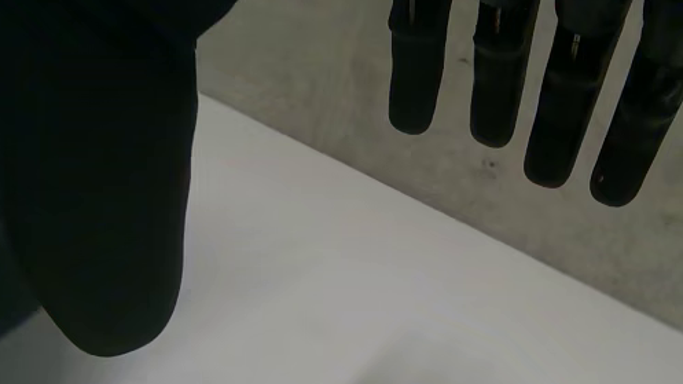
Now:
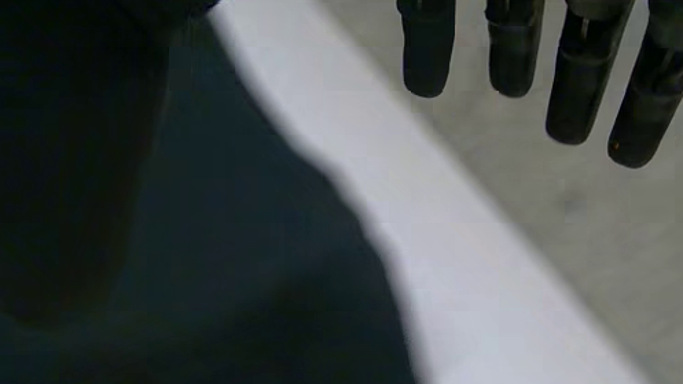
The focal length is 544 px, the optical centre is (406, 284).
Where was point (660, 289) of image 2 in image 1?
[604, 211]
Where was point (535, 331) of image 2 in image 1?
[506, 290]
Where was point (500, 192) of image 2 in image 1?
[424, 184]
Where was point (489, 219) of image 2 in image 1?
[423, 211]
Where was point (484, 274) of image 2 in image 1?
[436, 257]
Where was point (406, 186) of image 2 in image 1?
[330, 206]
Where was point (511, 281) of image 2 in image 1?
[465, 255]
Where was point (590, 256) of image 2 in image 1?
[529, 208]
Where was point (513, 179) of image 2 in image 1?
[430, 168]
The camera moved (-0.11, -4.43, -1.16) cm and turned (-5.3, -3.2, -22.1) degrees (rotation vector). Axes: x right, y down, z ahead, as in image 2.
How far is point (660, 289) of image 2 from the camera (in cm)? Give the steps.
Same point in image 1: (604, 211)
Lens distortion: small
Corrected for the turn = (604, 211) rotated by (5.3, 3.2, 22.1) degrees = (664, 247)
Disparity in y = 247 - 289 = -42 px
Pixels from centre = 247 - 284 = -37 px
Depth = (focal length × move down - pixels from centre × move ahead) / disparity = (544 × (-4.43) - (-37) × (-1.16)) / (-42) = (-2409.92 - 42.92) / (-42) = -2452.84 / (-42) = 58.4 cm
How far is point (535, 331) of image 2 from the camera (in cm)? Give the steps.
Same point in image 1: (506, 290)
Lens distortion: small
Corrected for the turn = (506, 290) rotated by (5.3, 3.2, 22.1) degrees = (537, 284)
Disparity in y = 284 - 331 = -47 px
Pixels from centre = 284 - 284 = 0 px
Depth = (focal length × move down - pixels from centre × move ahead) / disparity = (544 × (-4.43) - 0 × (-1.16)) / (-47) = (-2409.92 - 0) / (-47) = -2409.92 / (-47) = 51.3 cm
